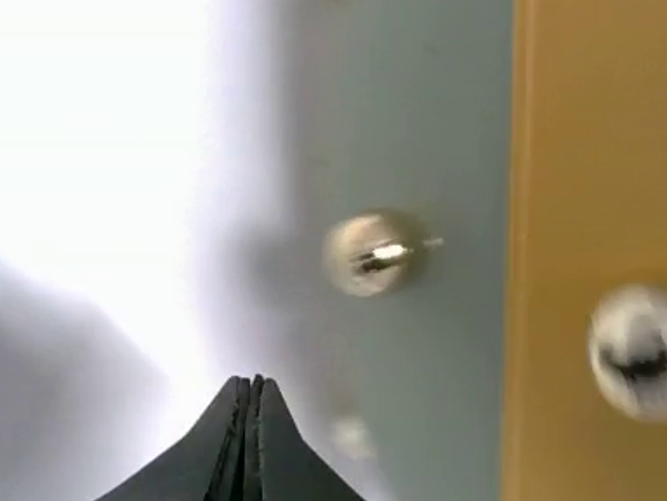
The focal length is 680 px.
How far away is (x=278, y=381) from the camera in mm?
241

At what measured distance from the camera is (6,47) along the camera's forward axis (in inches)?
7.18

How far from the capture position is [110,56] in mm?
197

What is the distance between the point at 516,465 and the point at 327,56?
0.140 metres

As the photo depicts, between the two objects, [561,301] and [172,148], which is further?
[172,148]

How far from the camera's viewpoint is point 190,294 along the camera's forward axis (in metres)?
0.219

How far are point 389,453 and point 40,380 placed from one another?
124 millimetres

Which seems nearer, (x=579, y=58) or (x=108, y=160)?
(x=579, y=58)

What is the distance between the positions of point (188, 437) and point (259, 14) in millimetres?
154

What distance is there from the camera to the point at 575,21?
0.444 feet

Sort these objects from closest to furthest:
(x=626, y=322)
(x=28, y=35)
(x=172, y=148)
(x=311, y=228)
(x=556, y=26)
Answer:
(x=626, y=322) < (x=556, y=26) < (x=28, y=35) < (x=172, y=148) < (x=311, y=228)

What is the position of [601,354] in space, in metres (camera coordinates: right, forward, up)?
(0.047, 0.122, -0.018)

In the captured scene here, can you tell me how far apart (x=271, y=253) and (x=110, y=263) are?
0.180 ft

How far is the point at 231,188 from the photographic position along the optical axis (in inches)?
8.73

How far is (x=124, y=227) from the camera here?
0.205 m

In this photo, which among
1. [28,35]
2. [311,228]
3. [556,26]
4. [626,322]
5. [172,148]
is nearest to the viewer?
[626,322]

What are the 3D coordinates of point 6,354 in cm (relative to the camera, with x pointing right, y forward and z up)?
(-9.6, 19.1, -3.0)

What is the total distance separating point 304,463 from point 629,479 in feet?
0.261

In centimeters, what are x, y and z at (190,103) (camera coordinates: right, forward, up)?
(-4.4, 21.1, 4.5)

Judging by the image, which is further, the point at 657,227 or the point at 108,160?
the point at 108,160

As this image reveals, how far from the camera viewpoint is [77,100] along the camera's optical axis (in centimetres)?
19.4

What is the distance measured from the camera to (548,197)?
146mm

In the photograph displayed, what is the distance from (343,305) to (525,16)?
0.417 ft
